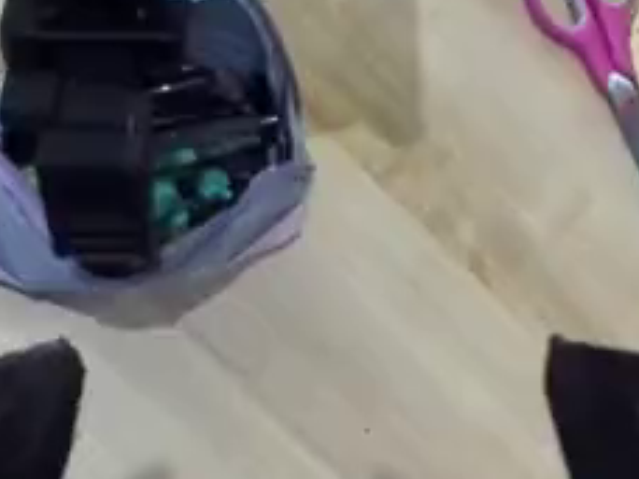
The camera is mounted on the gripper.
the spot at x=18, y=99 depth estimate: 368 millimetres
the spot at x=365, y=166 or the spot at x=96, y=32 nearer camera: the spot at x=96, y=32
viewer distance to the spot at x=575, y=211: 607 millimetres
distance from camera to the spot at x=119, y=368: 530 millimetres
